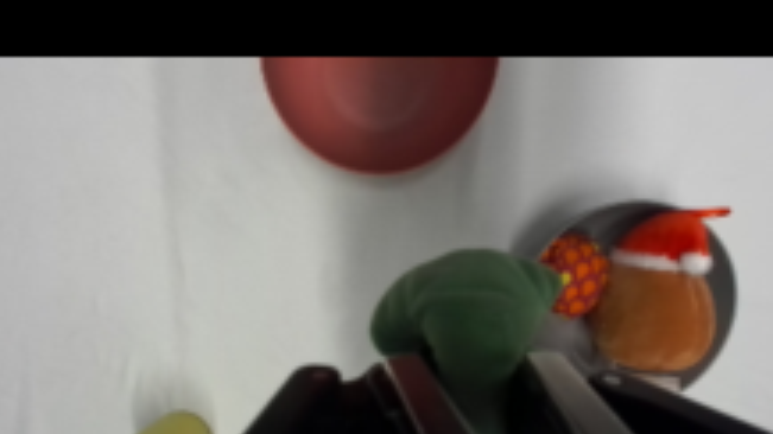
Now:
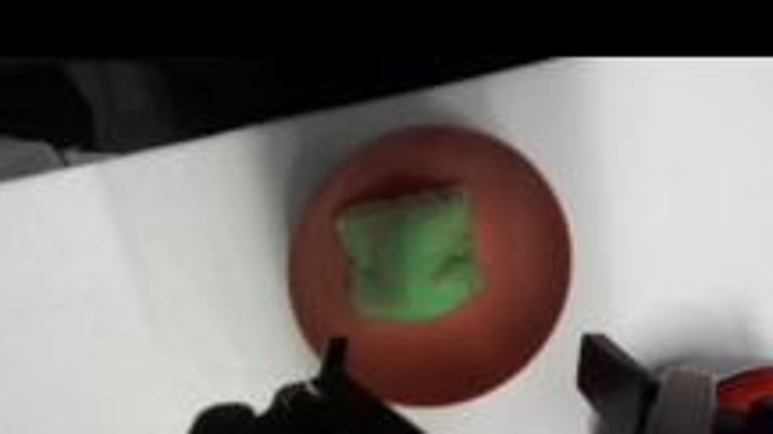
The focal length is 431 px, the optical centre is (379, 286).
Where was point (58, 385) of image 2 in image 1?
[63, 122]
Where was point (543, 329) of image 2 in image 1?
[465, 127]
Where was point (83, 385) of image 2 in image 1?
[83, 127]
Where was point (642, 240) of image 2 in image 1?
[578, 101]
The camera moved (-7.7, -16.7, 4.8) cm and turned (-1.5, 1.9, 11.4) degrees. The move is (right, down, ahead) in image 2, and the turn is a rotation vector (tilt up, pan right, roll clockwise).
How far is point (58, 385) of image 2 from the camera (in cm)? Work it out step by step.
Same point in image 1: (63, 122)
Lens distortion: small
Without the rotation = (63, 122) rotated by (1.5, -1.9, -11.4) degrees = (9, 174)
Parallax in y = 174 − 385 = -211 px
Pixels from centre = 174 − 286 = -112 px
Depth = (focal length × move down − pixels from centre × move ahead) ÷ parallax = (431 × (-16.7) − (-112) × 4.8) ÷ (-211) = (-7197.7 − (-537.6)) ÷ (-211) = -6660.1 ÷ (-211) = 31.6 cm
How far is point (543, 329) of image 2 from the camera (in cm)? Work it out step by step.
Same point in image 1: (465, 127)
Lens distortion: small
Without the rotation = (465, 127) rotated by (1.5, -1.9, -11.4) degrees = (417, 102)
Parallax in y = 102 − 329 = -227 px
Pixels from centre = 102 − 286 = -184 px
Depth = (focal length × move down − pixels from centre × move ahead) ÷ parallax = (431 × (-16.7) − (-184) × 4.8) ÷ (-227) = (-7197.7 − (-883.2)) ÷ (-227) = -6314.5 ÷ (-227) = 27.8 cm
